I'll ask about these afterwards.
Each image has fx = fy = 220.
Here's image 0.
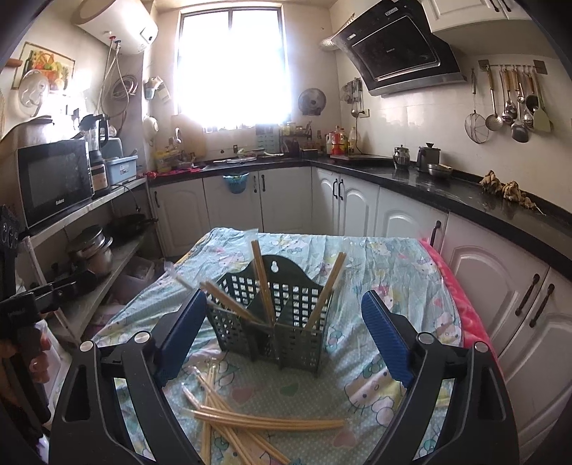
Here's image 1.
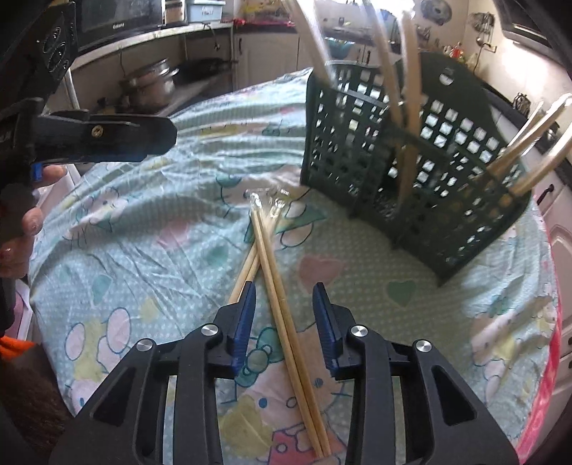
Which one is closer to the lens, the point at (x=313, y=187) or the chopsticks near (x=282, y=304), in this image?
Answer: The chopsticks near (x=282, y=304)
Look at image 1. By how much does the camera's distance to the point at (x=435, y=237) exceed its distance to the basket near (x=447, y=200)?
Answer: 2.5 centimetres
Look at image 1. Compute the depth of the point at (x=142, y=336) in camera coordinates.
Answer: 11.9 centimetres
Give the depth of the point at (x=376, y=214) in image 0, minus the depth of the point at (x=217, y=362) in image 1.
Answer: 88.7 centimetres
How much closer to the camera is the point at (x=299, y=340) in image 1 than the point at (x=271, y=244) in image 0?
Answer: 56.1 centimetres
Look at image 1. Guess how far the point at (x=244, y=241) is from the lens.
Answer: 17.1 centimetres
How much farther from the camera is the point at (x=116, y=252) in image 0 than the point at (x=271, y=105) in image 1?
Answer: 67.6 centimetres
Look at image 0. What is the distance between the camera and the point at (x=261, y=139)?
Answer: 194.9 centimetres
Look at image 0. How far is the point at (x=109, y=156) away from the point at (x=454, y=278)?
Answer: 190.3 centimetres
